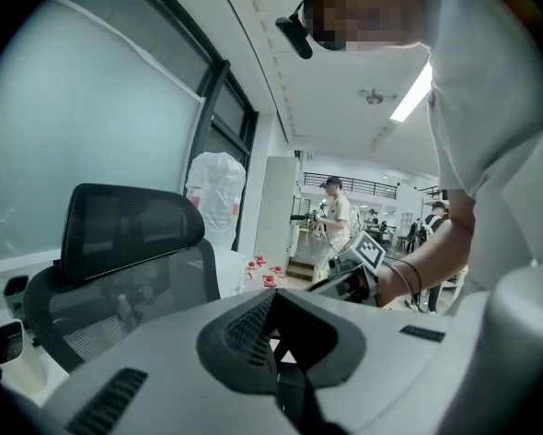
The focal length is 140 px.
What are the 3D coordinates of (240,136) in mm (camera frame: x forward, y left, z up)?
(1830, 442, 1165)

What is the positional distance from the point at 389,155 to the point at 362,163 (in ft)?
15.34

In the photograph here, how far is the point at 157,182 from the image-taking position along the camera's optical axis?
2.666 feet

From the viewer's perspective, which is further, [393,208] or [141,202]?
[393,208]

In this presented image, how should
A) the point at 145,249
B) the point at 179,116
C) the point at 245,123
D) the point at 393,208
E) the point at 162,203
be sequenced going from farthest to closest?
the point at 393,208
the point at 245,123
the point at 179,116
the point at 162,203
the point at 145,249

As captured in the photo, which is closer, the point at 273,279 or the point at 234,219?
the point at 234,219

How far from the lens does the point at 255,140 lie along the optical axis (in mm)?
1854

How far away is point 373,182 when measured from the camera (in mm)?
6199

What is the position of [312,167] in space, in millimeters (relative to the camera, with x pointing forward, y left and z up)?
(7068, -2183, 2688)

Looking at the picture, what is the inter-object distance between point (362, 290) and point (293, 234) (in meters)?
2.05

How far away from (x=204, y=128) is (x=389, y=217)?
8231mm

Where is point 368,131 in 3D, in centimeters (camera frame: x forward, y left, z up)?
(207.3, -181.9, 162.9)

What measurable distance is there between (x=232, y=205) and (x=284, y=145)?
2585mm

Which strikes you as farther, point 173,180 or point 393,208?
point 393,208

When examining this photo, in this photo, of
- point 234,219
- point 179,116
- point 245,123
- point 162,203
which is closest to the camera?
point 162,203

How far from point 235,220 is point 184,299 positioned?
0.39m

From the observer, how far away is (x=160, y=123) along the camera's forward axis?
704 millimetres

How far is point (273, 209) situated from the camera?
5.826 ft

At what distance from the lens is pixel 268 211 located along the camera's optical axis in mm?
1797

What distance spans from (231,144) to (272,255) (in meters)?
1.49

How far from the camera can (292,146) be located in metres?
2.90

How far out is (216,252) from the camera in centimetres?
56.8

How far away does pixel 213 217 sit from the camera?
542 mm
